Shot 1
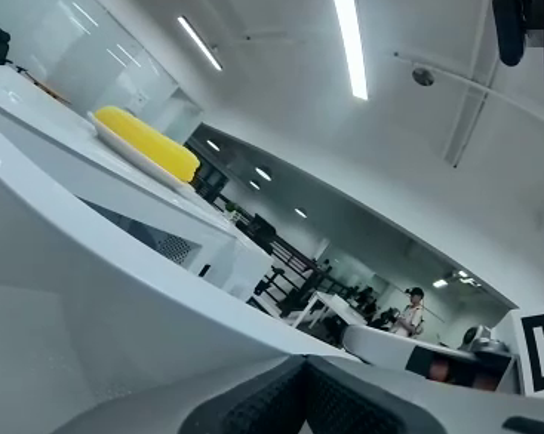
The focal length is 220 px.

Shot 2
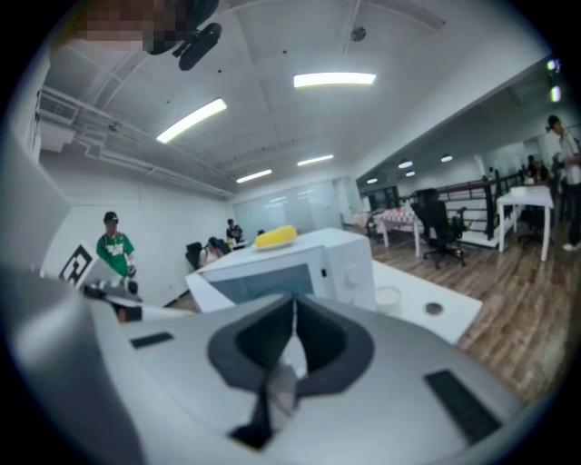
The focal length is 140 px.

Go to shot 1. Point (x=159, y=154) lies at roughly 0.28 metres from the camera.
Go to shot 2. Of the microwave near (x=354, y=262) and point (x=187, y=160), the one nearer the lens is the microwave near (x=354, y=262).
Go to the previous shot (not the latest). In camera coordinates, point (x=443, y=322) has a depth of 3.92 metres.
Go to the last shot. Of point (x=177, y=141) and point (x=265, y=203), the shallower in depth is point (x=177, y=141).
